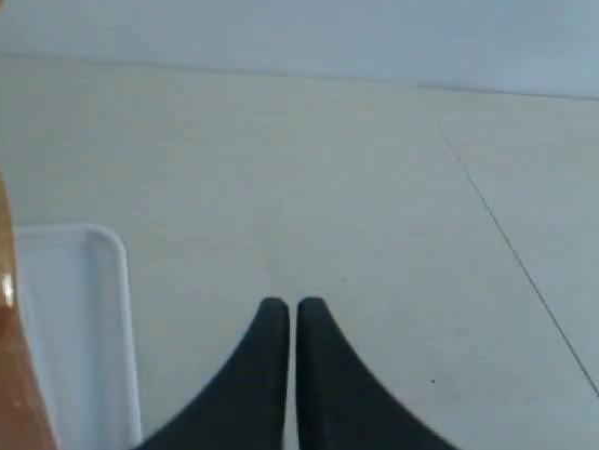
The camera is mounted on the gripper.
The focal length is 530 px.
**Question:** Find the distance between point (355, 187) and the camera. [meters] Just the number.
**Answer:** 0.535

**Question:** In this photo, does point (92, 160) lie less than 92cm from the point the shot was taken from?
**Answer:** yes

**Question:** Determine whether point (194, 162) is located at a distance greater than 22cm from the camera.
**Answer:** yes

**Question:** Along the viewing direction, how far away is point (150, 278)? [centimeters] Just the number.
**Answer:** 41.7

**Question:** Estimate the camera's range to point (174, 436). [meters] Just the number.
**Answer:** 0.068

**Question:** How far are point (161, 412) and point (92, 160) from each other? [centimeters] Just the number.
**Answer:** 23.3

